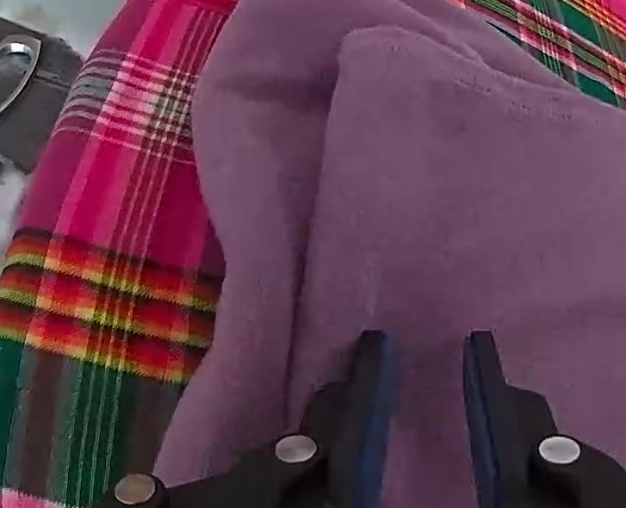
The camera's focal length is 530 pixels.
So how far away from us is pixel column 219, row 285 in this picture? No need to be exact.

15 centimeters

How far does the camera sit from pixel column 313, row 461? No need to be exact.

8 centimeters

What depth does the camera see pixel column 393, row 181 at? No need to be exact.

13 centimeters

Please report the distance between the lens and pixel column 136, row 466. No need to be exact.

12 centimeters

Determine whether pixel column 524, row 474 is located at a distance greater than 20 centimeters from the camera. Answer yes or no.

No

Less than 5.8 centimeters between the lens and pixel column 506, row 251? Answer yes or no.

No

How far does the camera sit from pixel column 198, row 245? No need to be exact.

15 centimeters

